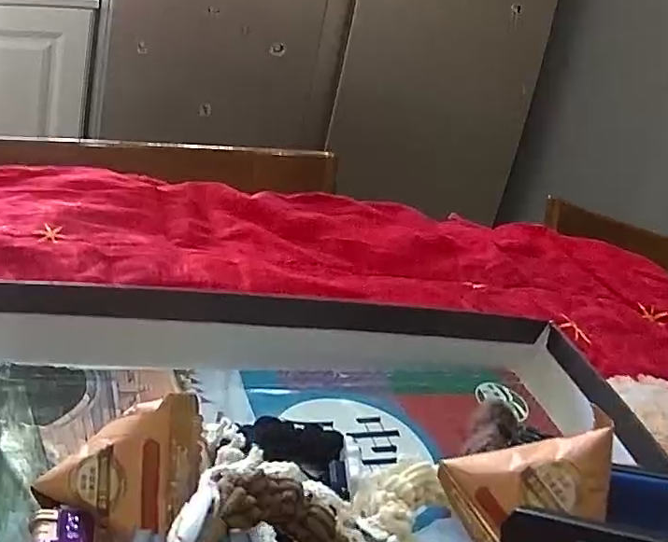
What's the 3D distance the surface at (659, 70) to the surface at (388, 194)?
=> Roughly 0.6 m.
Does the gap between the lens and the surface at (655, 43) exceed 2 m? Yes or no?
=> No.
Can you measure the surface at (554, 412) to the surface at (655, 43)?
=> Roughly 1.2 m.
